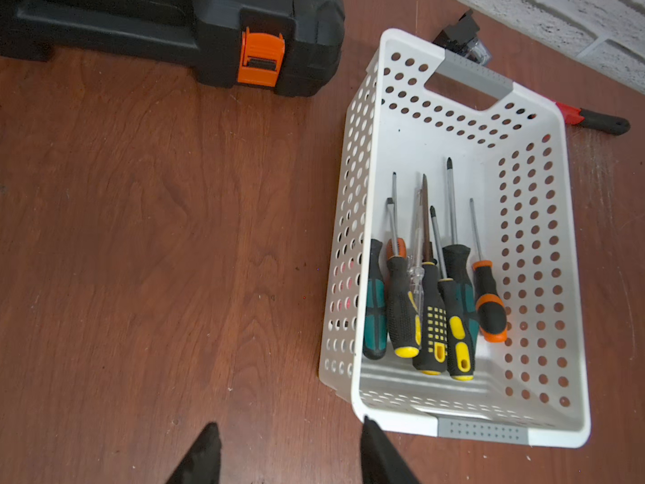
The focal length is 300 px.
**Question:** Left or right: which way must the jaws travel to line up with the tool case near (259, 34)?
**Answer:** left

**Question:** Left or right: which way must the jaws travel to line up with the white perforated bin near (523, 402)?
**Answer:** right

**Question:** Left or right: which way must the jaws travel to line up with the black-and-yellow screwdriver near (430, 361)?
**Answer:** right

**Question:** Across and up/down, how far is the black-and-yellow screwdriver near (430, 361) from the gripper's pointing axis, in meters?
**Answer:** right 0.117m, down 0.097m

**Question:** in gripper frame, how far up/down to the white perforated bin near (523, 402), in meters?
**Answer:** down 0.147m

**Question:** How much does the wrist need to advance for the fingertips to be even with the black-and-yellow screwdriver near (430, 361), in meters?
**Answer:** 0.129m

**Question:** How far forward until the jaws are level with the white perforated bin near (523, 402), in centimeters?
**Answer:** 13.1cm

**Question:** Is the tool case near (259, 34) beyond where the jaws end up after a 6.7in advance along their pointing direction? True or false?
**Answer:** true

